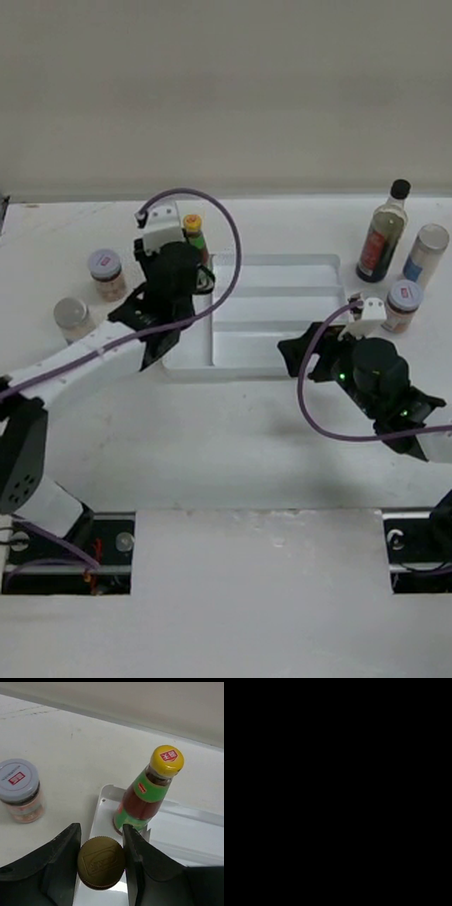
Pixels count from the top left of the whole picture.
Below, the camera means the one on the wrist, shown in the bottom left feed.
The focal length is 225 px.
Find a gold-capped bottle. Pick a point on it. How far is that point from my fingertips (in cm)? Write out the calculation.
Where the fingertips would meet: at (101, 829), depth ≈ 14.9 cm
Gold-capped bottle: at (100, 862), depth ≈ 12.4 cm
Forward = object depth − fingertip depth = 12.4 − 14.9 = -2.5 cm
Right of the fingertips ≈ 0.0 cm
Down from the fingertips ≈ 1.6 cm
Straight-line distance = √(forward² + right² + down²) = √((-2.5)² + 0.0² + 1.6²) = 3.0 cm
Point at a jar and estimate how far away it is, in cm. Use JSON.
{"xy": [17, 790], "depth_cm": 29.0}
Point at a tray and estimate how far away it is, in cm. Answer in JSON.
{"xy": [216, 842], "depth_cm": 40.3}
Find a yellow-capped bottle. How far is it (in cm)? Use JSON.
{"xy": [146, 792], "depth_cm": 25.8}
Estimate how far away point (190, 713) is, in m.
0.480
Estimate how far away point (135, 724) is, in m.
0.511
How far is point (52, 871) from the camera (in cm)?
7.9
